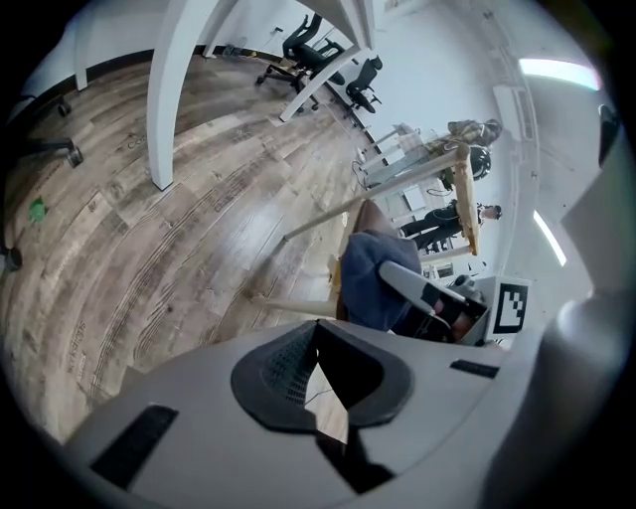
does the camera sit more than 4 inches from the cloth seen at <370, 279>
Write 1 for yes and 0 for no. 1
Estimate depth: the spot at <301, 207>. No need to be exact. 31 inches
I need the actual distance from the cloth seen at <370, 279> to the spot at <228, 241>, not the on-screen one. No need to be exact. 20 inches
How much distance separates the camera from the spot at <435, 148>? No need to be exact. 39 inches
